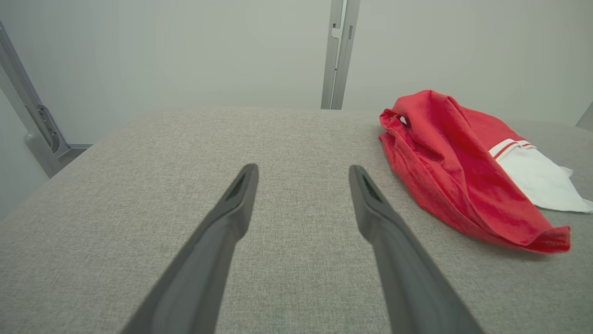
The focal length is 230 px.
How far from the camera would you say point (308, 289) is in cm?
17.6

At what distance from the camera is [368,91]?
2.484ft

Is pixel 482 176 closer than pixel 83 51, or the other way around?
pixel 482 176

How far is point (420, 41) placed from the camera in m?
0.667

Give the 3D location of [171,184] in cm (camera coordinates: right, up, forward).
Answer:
(-14.3, -2.9, 25.8)

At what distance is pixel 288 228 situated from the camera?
0.706 ft

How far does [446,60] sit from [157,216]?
86.1 centimetres

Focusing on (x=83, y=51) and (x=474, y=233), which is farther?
(x=83, y=51)

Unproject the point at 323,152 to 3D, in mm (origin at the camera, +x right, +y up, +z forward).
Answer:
(39, 10, 317)

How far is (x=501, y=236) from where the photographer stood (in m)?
0.188

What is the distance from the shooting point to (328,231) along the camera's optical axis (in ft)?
0.706

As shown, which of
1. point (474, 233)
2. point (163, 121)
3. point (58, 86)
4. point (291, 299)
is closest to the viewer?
point (291, 299)

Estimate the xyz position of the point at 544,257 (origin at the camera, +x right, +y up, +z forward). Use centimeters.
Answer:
(23.5, -9.3, 19.9)

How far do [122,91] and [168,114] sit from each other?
19.33 inches

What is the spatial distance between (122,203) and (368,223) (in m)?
0.258

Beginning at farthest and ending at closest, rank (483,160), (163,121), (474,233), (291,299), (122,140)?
(163,121), (122,140), (483,160), (474,233), (291,299)

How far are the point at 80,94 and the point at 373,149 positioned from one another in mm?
980

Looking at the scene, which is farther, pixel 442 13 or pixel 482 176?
pixel 442 13

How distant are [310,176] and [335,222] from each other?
69mm

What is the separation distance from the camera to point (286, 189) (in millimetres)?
256

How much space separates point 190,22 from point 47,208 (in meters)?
0.603

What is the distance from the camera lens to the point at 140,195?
0.800 ft

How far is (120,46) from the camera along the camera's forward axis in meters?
0.668
